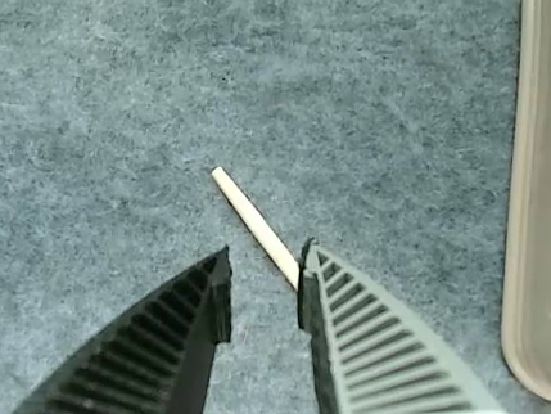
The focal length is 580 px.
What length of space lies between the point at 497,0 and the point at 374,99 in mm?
52

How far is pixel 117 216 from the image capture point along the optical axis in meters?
0.19

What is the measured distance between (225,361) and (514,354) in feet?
0.28

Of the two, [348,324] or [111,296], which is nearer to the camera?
[348,324]

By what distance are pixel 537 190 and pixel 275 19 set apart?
0.321ft

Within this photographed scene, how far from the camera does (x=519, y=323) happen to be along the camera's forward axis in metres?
0.17

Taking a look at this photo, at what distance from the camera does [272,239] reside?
0.601ft

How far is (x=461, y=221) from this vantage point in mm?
183

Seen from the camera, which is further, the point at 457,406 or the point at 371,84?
the point at 371,84

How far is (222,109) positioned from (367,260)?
68 mm

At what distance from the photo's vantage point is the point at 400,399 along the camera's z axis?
82 millimetres

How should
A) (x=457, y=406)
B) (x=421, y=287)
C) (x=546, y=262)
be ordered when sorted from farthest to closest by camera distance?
(x=421, y=287)
(x=546, y=262)
(x=457, y=406)

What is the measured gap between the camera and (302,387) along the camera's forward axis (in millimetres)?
181

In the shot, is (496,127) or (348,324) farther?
(496,127)

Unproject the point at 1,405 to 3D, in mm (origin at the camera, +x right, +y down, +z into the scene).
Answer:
(-87, 63, 185)

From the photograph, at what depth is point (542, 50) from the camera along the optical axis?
17.8cm

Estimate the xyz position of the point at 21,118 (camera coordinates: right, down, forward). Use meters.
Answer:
(-0.086, -0.030, 0.194)

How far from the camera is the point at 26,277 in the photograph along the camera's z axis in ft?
0.62

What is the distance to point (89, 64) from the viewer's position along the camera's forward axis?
0.19m

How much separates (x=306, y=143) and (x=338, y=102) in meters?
0.02

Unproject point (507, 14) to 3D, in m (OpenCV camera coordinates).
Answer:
(0.075, -0.062, 0.188)

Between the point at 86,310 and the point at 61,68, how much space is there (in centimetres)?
8.1

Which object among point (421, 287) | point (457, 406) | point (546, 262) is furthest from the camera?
point (421, 287)
